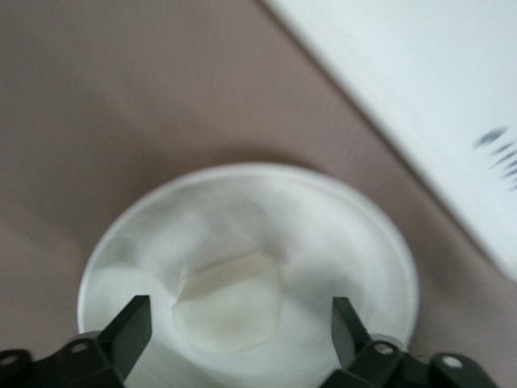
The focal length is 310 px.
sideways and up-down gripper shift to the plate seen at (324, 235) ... right by 4.7 cm, then up by 3.9 cm
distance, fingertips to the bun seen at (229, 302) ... 1.4 cm
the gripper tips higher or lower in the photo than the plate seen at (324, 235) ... lower
